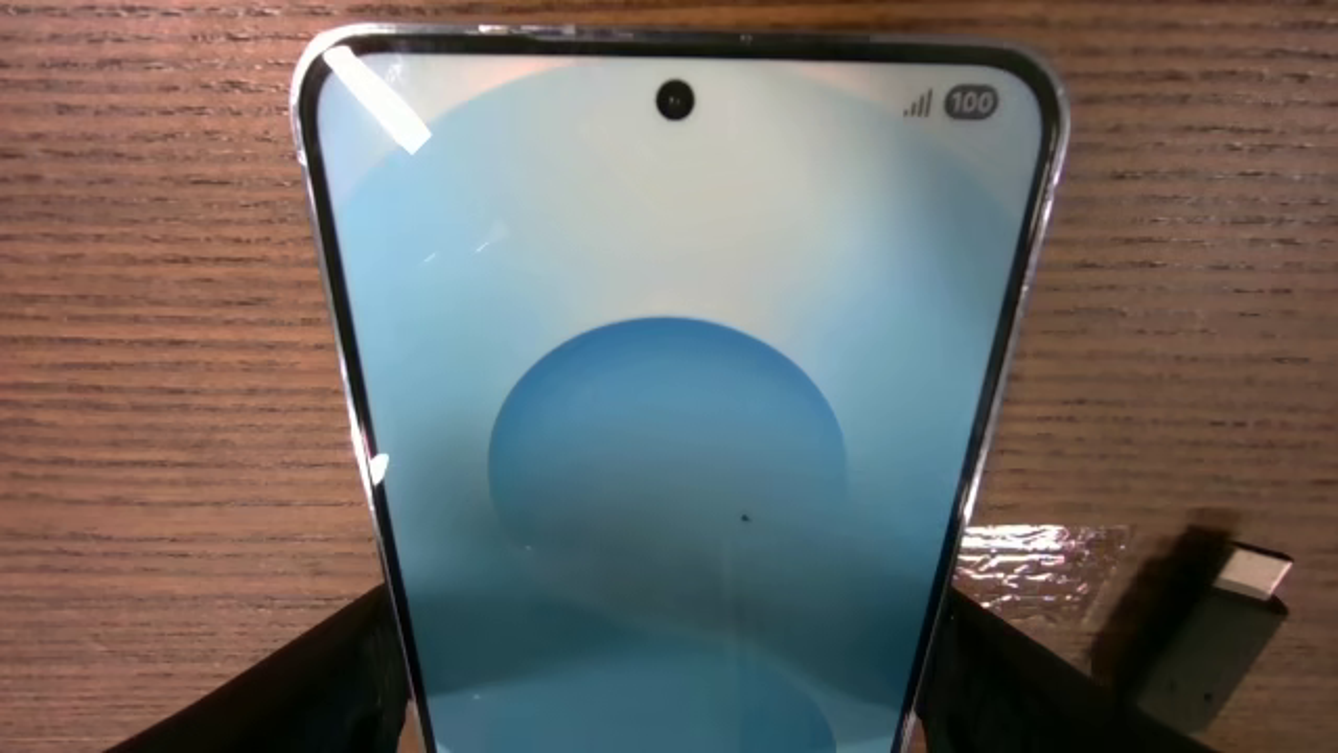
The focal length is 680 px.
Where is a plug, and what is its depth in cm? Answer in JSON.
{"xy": [1224, 609], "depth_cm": 8.8}
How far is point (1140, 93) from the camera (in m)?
0.068
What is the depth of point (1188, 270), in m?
0.076
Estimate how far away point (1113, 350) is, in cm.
8.0
